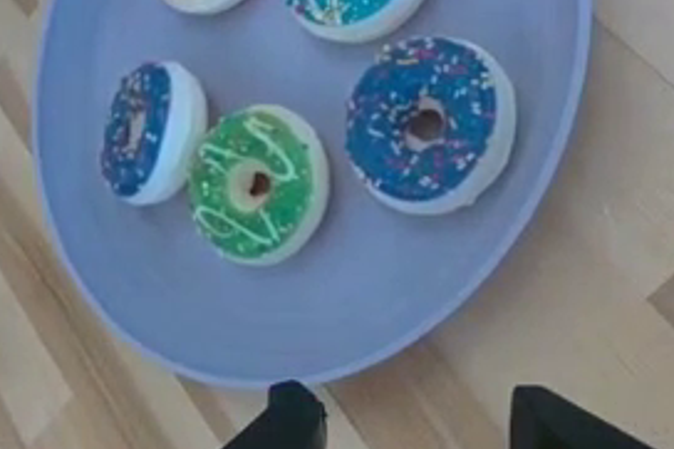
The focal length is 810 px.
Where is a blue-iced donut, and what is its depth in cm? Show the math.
Pixel: (429, 132)
Opposite edges: (432, 38), (432, 214)
Span in pixels = 214 - 38 = 176 px
Physical span ≈ 4.8 cm
Distance = focal length * physical span / span in pixels = 810 * 4.8 / 176 = 22.1 cm
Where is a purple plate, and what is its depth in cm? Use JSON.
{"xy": [315, 318], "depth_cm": 23.9}
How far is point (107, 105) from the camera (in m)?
0.293
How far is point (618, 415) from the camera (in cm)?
20.9
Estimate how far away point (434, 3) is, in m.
0.236
